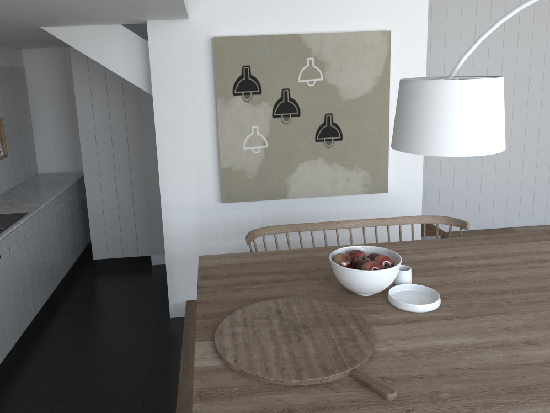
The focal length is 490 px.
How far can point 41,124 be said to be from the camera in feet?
17.6

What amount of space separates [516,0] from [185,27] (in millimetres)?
3477

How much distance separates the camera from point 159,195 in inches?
192

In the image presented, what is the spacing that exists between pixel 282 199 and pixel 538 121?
3215 millimetres

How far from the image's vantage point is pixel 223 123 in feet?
11.7

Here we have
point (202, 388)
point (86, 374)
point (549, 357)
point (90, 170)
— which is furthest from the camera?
point (90, 170)

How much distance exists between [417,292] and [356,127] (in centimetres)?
177

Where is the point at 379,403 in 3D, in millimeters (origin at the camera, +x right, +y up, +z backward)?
(310, -584, -1501)

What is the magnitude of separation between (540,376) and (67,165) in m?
5.17

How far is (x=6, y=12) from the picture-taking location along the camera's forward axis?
2.69m

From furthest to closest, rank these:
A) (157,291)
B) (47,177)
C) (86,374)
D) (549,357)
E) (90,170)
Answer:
(47,177), (90,170), (157,291), (86,374), (549,357)

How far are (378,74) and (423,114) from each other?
1820 mm

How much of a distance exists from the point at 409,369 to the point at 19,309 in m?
2.90

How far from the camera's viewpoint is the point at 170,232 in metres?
3.76

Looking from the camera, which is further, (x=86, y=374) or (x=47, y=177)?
(x=47, y=177)

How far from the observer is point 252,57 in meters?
3.46

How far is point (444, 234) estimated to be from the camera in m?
4.73

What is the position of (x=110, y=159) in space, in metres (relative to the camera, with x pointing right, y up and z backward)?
(-1.63, 0.47, -4.73)

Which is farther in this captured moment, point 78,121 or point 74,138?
point 74,138

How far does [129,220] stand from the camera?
491 centimetres

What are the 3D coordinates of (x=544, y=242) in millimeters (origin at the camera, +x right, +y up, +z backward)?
(1505, -195, -2823)

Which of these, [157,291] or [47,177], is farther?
[47,177]

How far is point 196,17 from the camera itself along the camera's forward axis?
11.1 ft
